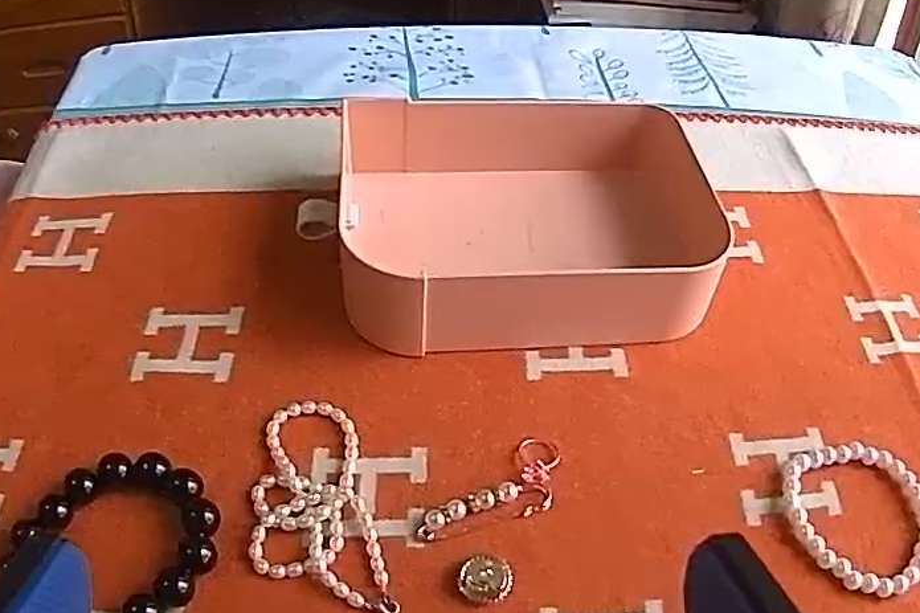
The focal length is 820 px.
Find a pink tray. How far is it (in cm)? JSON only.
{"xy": [489, 221], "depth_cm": 41.4}
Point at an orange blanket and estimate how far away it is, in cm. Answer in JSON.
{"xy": [150, 299], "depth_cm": 38.1}
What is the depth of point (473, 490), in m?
0.309
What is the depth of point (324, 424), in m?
0.332
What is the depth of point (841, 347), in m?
0.353
